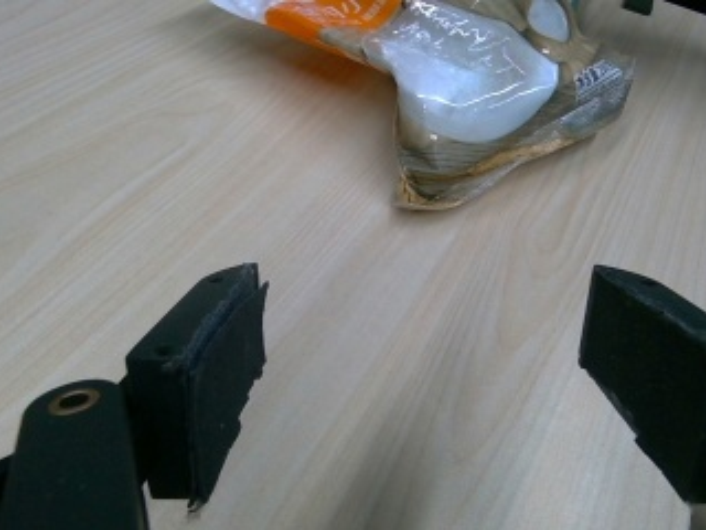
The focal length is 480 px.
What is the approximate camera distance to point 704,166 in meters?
0.236

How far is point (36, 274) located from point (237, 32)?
17.5cm

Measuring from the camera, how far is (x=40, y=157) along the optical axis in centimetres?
20.6

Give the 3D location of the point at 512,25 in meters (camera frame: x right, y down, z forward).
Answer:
(0.075, -0.112, 0.220)

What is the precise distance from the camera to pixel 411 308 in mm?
174

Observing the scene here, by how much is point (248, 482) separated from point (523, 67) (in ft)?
0.636

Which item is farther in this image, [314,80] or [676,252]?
[314,80]

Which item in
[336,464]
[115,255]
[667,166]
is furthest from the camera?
[667,166]

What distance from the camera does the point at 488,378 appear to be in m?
0.160

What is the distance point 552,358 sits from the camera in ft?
0.543

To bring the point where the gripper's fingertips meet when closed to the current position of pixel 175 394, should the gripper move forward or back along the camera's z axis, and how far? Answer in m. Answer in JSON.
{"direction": "back", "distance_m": 0.044}

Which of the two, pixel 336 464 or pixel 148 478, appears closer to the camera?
pixel 148 478

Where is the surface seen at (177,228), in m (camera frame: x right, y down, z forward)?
(-0.067, -0.014, 0.189)

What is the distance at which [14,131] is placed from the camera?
0.214m

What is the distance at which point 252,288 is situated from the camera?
3.80 inches

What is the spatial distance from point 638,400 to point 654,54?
1.018 feet

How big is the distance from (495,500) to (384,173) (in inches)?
5.41

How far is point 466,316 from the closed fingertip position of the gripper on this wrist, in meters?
0.067

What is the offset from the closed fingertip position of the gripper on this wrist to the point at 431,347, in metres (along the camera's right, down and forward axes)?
(0.011, 0.021, 0.053)

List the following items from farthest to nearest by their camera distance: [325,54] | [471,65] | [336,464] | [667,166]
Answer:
[325,54], [667,166], [471,65], [336,464]

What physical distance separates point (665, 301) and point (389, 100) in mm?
195

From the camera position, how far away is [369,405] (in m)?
0.152

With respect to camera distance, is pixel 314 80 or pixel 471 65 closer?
pixel 471 65

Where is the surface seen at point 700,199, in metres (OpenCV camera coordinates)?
(0.168, -0.032, 0.221)

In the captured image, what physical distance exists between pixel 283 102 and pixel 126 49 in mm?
91

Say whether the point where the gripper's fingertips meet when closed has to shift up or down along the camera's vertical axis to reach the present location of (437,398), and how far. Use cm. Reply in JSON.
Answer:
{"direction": "down", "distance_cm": 3.6}

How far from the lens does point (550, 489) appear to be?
0.459 ft
